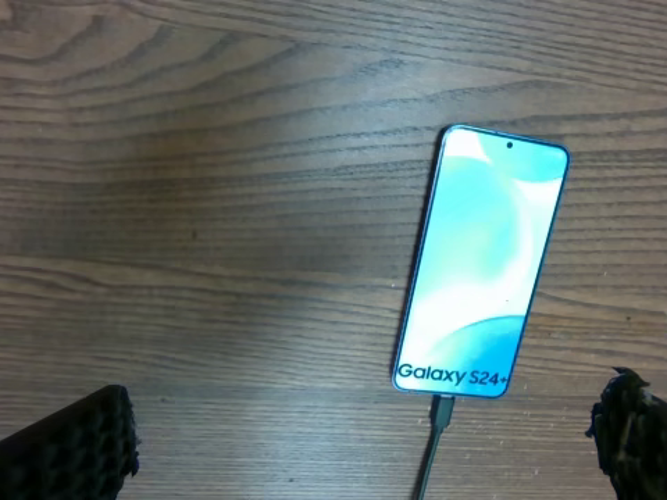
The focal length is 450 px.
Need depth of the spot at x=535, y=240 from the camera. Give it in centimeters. 25.4 centimeters
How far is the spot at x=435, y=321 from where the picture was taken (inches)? 10.3 inches
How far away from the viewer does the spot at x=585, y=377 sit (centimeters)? 29.1 centimeters
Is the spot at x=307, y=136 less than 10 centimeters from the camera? No
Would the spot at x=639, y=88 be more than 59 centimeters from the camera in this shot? No
